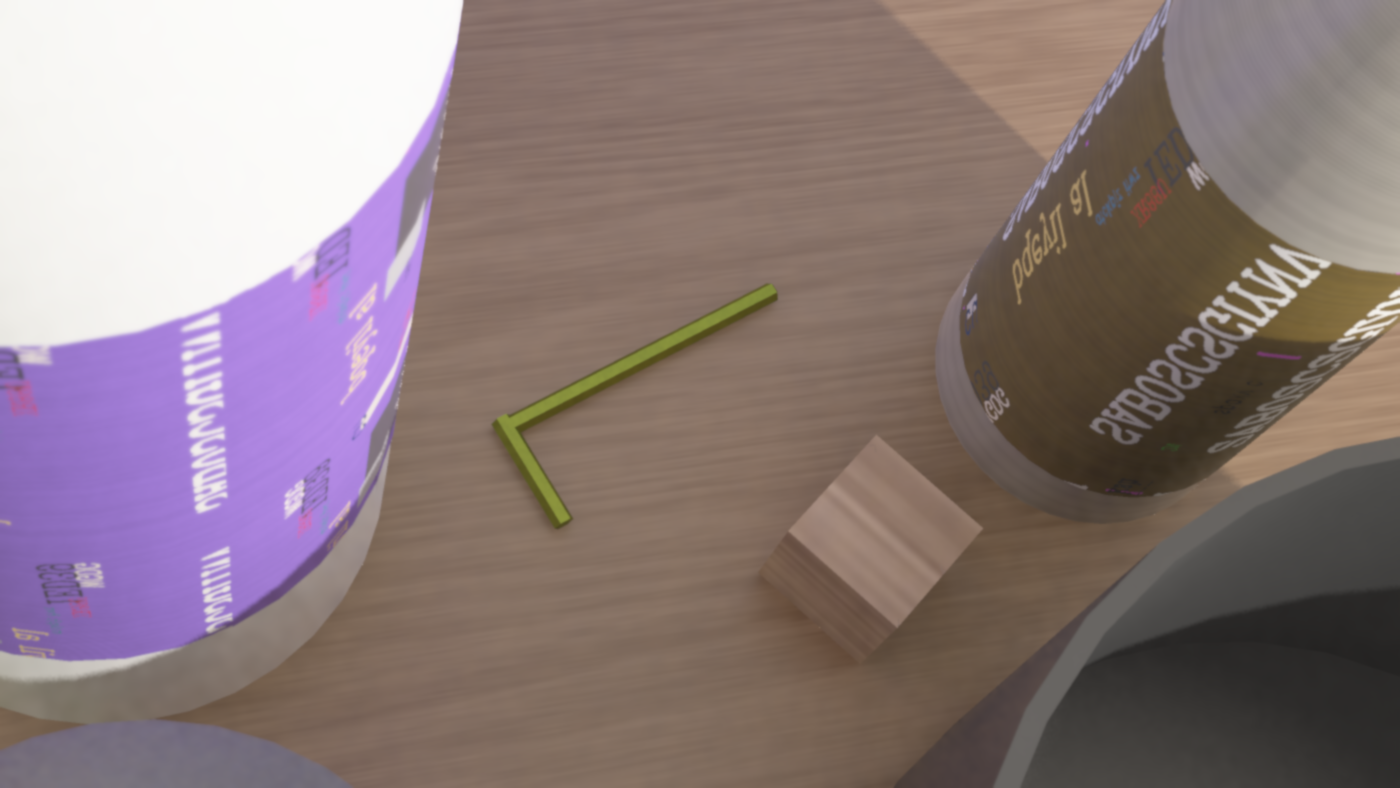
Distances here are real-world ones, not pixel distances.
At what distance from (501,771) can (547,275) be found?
8.8 cm

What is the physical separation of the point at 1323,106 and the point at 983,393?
11.4 centimetres

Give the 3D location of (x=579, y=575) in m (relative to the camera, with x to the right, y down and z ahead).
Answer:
(-0.020, 0.030, 0.363)

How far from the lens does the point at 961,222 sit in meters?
0.40

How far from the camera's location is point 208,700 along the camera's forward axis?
0.34 m

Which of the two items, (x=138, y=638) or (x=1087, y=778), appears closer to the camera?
(x=138, y=638)

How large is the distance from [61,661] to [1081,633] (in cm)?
14.1

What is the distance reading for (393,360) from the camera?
0.902ft

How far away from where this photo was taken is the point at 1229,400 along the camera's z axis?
32.8 centimetres

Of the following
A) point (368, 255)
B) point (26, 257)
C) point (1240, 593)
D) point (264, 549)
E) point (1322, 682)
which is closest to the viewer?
point (26, 257)

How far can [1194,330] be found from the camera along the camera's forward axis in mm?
312

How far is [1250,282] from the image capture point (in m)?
0.29

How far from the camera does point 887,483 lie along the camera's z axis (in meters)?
0.35

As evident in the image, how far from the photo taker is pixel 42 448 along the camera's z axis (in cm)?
22.3

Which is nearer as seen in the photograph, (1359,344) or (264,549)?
(264,549)

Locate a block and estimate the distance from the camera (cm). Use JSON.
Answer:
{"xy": [869, 549], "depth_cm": 34.9}

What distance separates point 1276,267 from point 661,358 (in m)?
0.12

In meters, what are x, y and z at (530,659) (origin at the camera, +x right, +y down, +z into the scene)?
(-0.028, 0.044, 0.356)
